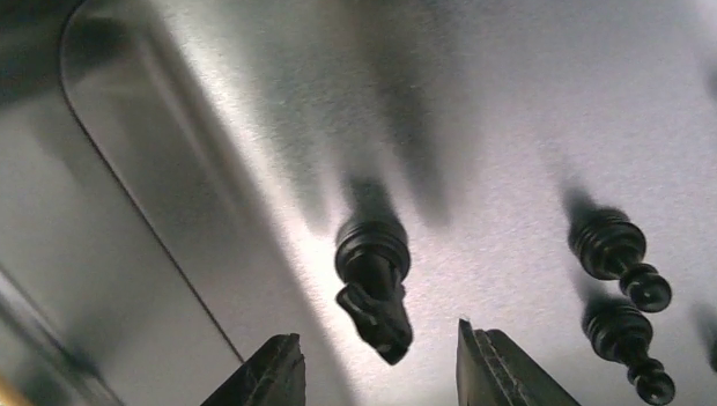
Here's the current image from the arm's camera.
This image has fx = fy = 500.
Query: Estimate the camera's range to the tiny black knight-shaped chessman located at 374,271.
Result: Roughly 10.8 cm from the viewpoint.
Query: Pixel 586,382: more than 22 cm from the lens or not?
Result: no
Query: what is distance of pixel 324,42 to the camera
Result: 9.9 cm or so.
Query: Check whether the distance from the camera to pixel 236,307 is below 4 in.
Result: no
